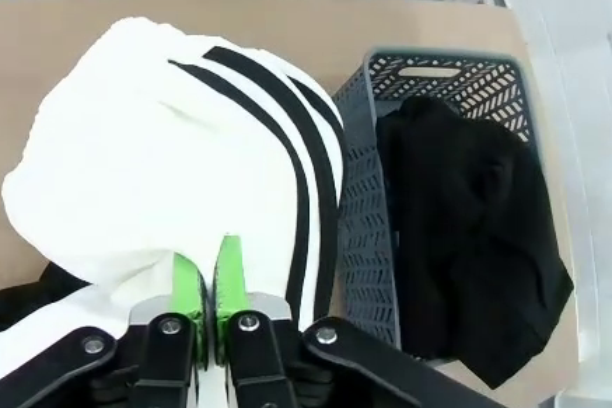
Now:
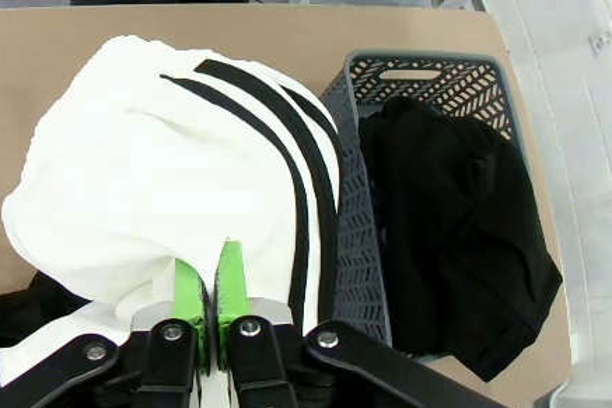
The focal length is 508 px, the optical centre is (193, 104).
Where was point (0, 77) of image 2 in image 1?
[13, 67]
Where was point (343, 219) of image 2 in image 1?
[357, 218]
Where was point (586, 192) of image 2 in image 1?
[599, 190]
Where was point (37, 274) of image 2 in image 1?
[48, 265]
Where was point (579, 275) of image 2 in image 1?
[589, 273]
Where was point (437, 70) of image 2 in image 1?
[457, 68]
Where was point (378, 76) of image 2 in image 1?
[397, 73]
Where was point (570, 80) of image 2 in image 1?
[588, 76]
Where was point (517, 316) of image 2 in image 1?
[527, 324]
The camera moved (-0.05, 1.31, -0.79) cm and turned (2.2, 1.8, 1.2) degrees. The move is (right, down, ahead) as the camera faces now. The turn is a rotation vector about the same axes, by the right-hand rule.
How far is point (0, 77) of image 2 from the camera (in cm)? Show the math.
Same point in image 1: (13, 67)
Lens distortion: too large to triangulate
Depth ≈ 52.8 cm
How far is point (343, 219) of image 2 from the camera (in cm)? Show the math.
Same point in image 1: (357, 218)
Lens distortion: too large to triangulate
Depth ≈ 48.0 cm
